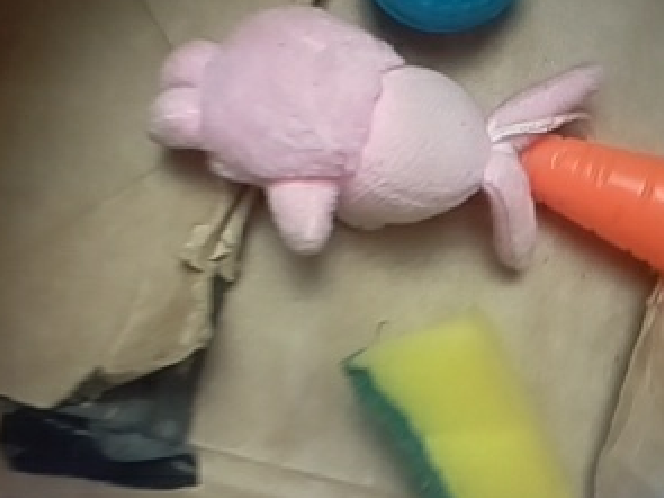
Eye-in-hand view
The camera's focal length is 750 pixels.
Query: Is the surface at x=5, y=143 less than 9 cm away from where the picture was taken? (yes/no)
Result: No
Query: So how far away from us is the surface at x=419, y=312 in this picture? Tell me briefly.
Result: Depth: 18.5 cm.
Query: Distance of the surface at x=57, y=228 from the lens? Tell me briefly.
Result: Maybe 18.7 cm.
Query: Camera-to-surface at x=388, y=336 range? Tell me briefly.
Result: About 18.4 cm from the camera.
